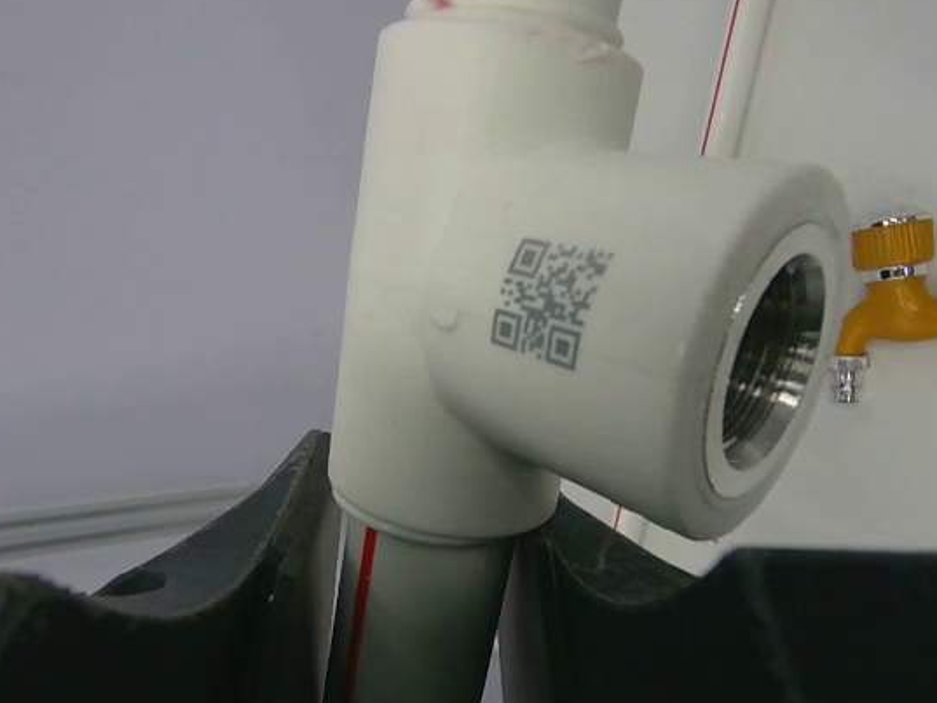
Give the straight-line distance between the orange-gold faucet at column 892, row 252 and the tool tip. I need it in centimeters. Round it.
About 32cm

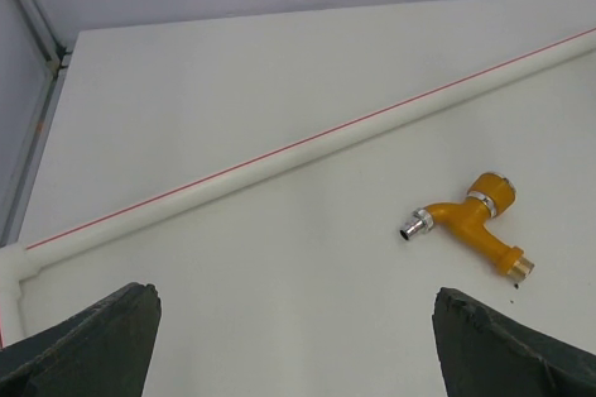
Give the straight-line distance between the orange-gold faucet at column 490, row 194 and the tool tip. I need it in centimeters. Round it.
About 35cm

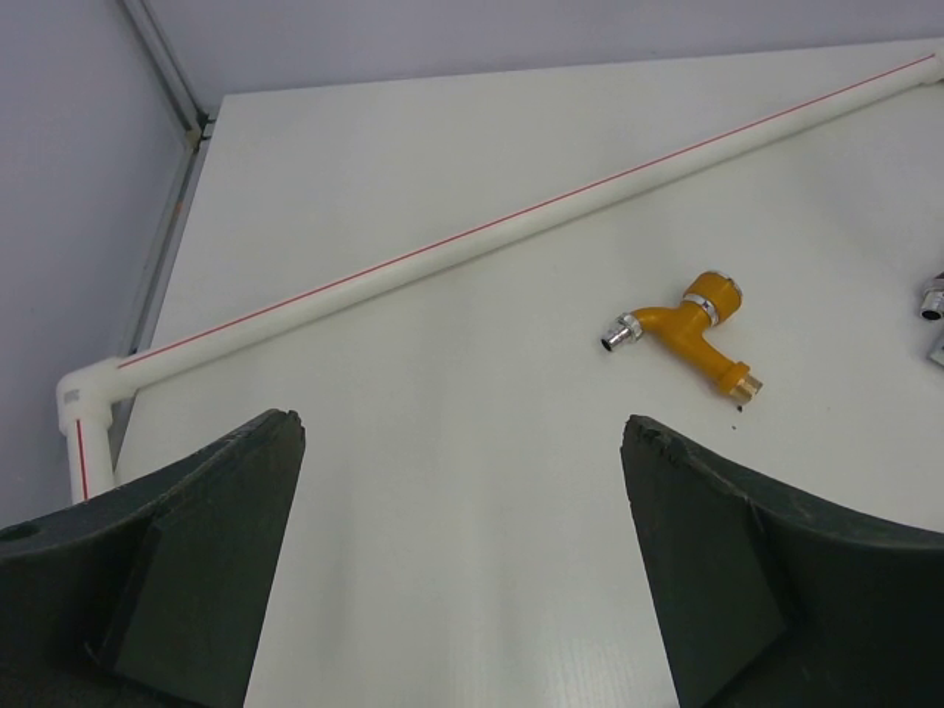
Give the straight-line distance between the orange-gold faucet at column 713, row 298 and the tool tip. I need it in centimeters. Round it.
About 34cm

